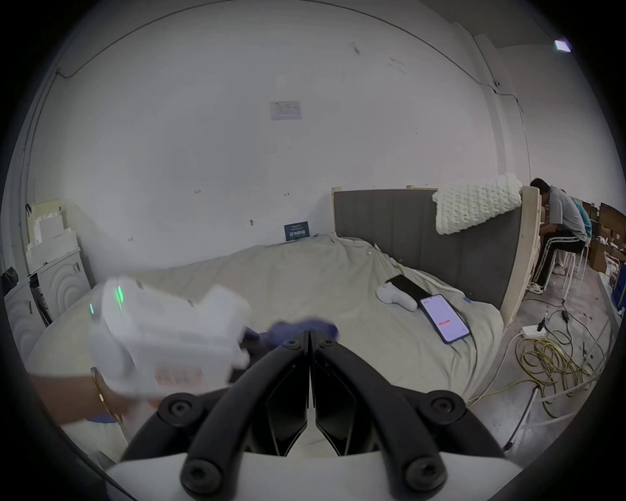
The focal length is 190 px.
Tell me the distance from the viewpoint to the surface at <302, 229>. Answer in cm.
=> 134.7
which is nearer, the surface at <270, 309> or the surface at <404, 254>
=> surface at <270, 309>
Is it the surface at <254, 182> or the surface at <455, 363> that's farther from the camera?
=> surface at <254, 182>
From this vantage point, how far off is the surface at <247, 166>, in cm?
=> 111.2
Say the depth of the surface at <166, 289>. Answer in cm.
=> 69.4
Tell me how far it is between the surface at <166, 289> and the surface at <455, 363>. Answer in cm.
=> 108.9
